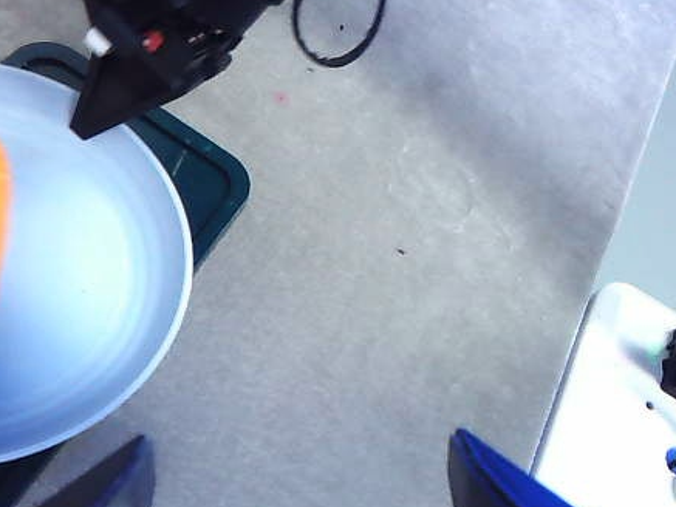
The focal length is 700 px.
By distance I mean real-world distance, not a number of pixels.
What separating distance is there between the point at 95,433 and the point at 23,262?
9.7 centimetres

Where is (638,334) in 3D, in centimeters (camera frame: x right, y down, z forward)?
(20.4, 5.6, 49.0)

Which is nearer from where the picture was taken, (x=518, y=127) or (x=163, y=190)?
(x=163, y=190)

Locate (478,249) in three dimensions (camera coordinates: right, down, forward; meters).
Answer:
(0.096, -0.002, 0.484)

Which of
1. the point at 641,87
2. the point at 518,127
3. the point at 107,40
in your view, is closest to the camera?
the point at 107,40

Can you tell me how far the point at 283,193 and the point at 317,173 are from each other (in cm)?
3.1

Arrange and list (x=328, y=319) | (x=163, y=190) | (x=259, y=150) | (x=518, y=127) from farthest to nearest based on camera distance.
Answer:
1. (x=518, y=127)
2. (x=259, y=150)
3. (x=328, y=319)
4. (x=163, y=190)

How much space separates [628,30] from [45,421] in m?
0.59

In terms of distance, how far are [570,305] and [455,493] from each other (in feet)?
1.30

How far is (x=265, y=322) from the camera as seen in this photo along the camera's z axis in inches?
15.92

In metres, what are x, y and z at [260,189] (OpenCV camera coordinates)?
(-0.049, -0.041, 0.447)

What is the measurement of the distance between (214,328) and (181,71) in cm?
14.4

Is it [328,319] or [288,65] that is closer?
[328,319]

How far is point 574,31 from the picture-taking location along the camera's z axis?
2.078ft

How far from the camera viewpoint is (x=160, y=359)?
13.27 inches

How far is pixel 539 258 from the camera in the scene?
0.50m

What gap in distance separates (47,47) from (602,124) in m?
0.42

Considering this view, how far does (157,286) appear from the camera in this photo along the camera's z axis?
370 millimetres

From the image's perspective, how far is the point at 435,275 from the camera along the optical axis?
46.1cm

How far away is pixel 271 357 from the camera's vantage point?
1.296ft

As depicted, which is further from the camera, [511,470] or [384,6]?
[384,6]

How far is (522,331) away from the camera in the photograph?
1.519 feet

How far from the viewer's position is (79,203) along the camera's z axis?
38.3cm
